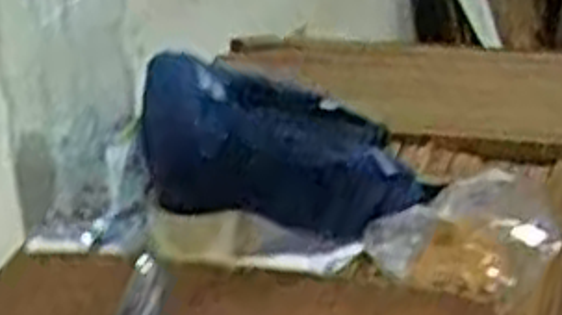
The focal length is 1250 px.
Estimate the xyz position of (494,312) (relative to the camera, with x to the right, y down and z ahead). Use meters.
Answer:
(0.185, 0.135, 1.073)

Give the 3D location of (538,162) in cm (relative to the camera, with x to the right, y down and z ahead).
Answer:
(28.7, 0.5, 137.2)

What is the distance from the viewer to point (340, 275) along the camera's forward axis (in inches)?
45.98

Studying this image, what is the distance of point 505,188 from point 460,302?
155 millimetres

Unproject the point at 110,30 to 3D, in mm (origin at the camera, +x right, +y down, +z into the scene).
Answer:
(-154, -115, 1152)

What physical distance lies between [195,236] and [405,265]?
0.200 meters

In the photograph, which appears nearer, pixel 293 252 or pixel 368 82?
pixel 293 252

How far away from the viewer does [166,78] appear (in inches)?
47.48

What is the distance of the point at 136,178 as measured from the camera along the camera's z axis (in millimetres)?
1203

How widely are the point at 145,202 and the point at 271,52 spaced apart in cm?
51.4

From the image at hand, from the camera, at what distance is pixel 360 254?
1.157 m

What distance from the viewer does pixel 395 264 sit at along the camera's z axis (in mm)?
1156

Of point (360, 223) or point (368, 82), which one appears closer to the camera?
point (360, 223)

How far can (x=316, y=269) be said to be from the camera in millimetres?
1169

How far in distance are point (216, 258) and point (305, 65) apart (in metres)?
0.522

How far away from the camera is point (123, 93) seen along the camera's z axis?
119.2cm

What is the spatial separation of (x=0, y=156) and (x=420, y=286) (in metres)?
0.405

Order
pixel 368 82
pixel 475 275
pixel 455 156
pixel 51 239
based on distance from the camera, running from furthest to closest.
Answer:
pixel 368 82
pixel 455 156
pixel 51 239
pixel 475 275

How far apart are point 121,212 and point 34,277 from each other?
0.102m

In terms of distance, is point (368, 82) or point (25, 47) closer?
point (25, 47)

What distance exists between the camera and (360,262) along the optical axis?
1162 mm

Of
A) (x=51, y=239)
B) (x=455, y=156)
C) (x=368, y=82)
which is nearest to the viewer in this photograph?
(x=51, y=239)

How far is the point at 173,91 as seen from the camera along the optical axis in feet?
3.905
